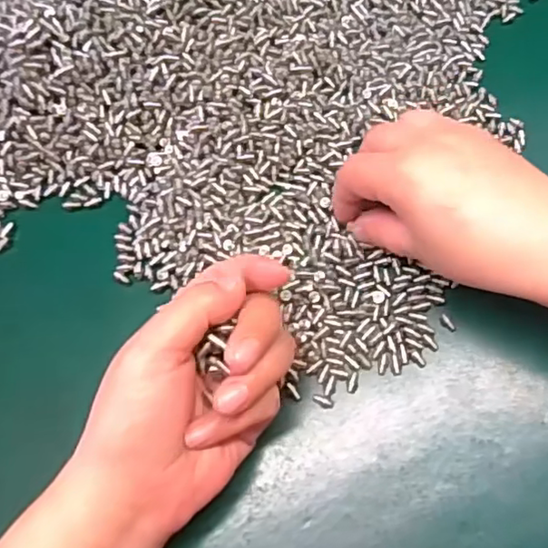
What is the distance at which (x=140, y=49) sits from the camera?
37.4cm

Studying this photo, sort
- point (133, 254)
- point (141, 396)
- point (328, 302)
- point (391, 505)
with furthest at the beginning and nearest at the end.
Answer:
point (133, 254)
point (328, 302)
point (391, 505)
point (141, 396)

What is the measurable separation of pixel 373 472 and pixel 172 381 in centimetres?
10.7

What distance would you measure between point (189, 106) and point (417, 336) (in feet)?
0.64

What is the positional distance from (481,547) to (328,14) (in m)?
0.33

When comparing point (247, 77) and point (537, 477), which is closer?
point (537, 477)

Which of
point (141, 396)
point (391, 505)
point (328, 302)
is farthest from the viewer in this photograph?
point (328, 302)

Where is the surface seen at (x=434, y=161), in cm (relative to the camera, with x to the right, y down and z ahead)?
(7.2, -5.1, 25.5)

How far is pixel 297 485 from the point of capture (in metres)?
0.30

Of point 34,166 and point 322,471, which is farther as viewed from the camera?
point 34,166

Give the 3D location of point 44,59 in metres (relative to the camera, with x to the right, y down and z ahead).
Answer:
(-0.134, -0.132, 0.380)

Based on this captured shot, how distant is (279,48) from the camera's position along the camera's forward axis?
1.250ft

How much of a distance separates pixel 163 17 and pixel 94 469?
260mm

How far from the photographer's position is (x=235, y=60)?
0.37 meters

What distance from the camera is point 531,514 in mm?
274

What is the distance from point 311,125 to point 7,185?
0.602ft

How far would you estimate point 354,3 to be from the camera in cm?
38.4

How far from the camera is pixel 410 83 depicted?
35.2cm

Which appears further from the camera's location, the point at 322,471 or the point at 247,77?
the point at 247,77

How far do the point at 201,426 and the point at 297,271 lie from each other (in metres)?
0.10

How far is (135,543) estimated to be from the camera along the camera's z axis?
26.7 centimetres

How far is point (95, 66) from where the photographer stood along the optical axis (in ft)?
1.24

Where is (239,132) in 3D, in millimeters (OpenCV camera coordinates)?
(-18, -86, 359)
